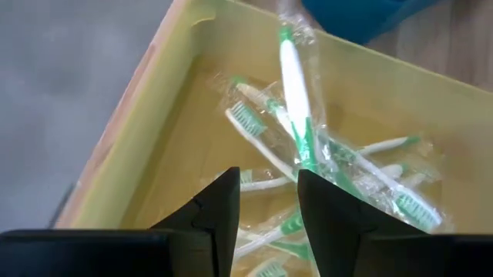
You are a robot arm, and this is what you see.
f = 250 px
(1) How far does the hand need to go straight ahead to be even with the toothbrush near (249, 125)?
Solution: 7.5 cm
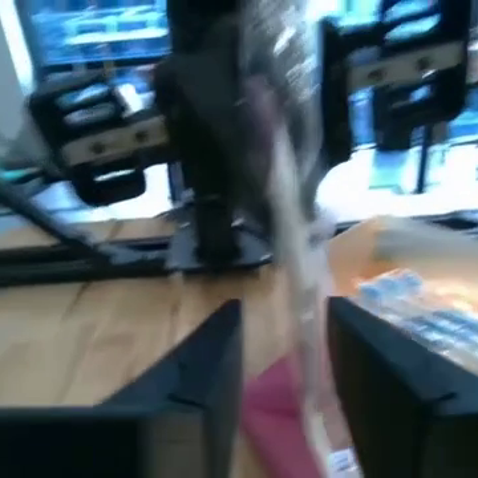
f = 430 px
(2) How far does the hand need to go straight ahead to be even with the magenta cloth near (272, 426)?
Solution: 15.2 cm
